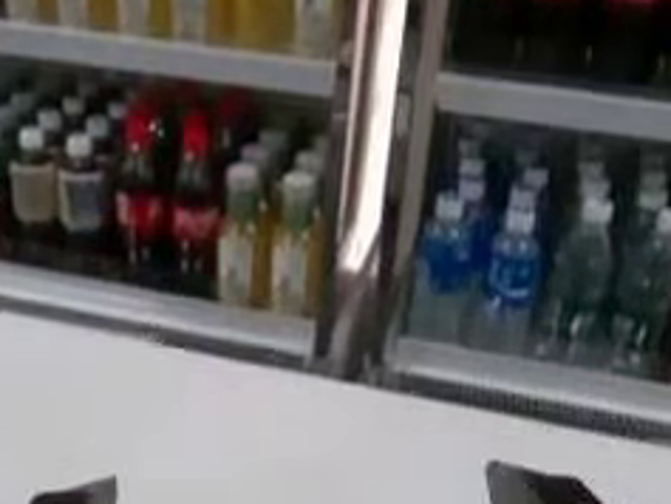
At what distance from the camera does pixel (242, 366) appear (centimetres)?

39.0

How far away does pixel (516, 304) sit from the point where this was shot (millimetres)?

1120

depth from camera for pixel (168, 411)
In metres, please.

0.360

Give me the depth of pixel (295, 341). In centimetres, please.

116.6

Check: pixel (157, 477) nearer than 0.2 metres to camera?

no

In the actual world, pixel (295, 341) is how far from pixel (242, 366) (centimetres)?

77.8

